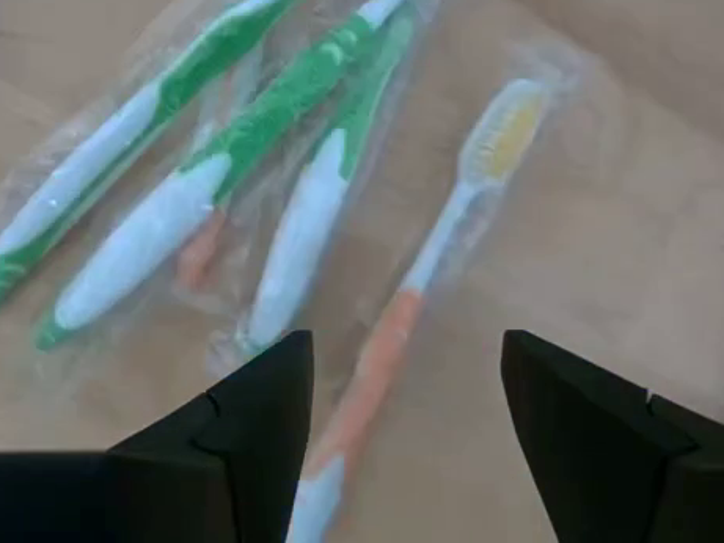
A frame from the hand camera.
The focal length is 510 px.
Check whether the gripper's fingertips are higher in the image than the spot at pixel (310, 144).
No.

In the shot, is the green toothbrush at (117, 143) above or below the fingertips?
The green toothbrush at (117, 143) appears above the fingertips in the shot.

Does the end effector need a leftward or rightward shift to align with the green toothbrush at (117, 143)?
Left, that's it.

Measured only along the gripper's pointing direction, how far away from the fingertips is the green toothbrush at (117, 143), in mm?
Something like 45 mm.

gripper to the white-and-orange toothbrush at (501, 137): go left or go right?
Right, as far as I can tell.

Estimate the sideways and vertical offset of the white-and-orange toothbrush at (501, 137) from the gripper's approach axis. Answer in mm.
It's 31 mm to the right and 38 mm up in the gripper's frame.

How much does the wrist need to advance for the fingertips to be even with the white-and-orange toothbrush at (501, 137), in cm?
I'd say 5.5 cm.

